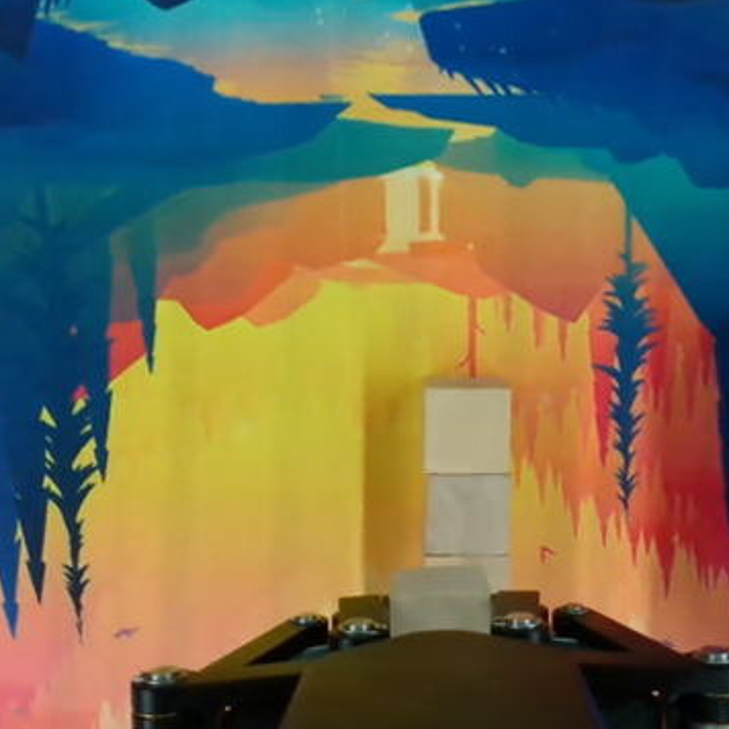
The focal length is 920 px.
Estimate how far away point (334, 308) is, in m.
0.333
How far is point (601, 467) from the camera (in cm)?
34.9
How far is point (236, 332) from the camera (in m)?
0.332
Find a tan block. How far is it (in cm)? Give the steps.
Pixel: (467, 402)
Endpoints: (467, 379), (467, 472)
Apparent size = 472 − 379 = 93 px
True size ≈ 3.1 cm
Distance = focal length × true size ÷ apparent size = 920 × 3.1 ÷ 93 = 30.7 cm
